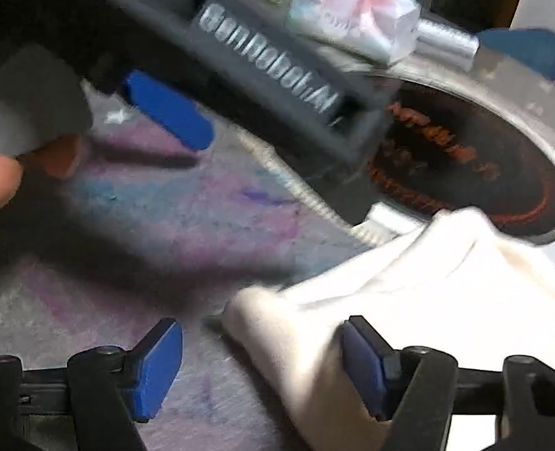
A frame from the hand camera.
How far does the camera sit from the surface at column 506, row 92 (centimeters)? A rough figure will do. Approximately 48 cm.
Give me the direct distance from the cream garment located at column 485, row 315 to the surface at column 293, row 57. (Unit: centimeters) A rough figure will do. I get 15 cm.
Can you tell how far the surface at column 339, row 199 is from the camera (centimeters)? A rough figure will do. Approximately 17 cm.
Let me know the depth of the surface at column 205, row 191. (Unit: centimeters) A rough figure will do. It's 25 cm away.
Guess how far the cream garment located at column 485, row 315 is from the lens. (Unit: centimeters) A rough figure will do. It's 20 cm away.
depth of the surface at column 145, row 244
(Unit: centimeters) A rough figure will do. The camera is 22 cm from the surface at column 145, row 244.
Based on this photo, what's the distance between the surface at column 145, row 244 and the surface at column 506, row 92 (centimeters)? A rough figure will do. 44 cm or so.
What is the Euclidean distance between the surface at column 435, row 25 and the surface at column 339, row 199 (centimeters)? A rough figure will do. Around 50 cm.
